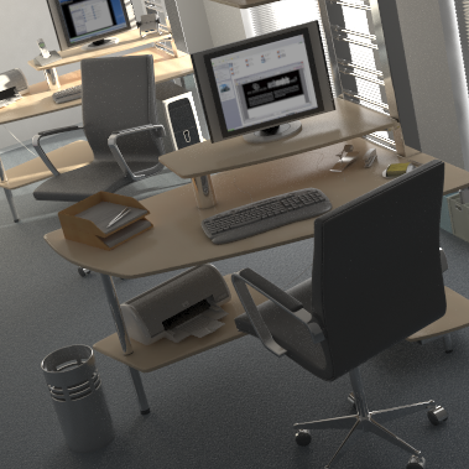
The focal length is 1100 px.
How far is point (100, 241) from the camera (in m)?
4.318
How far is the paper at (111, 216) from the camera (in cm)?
433.4
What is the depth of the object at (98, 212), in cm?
432.9
